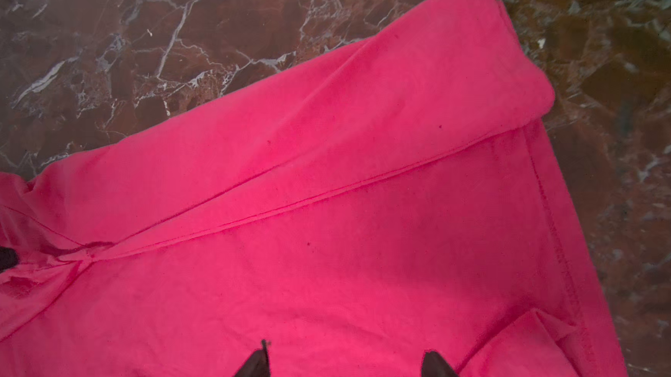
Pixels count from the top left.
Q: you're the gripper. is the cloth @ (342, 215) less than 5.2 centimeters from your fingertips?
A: No.
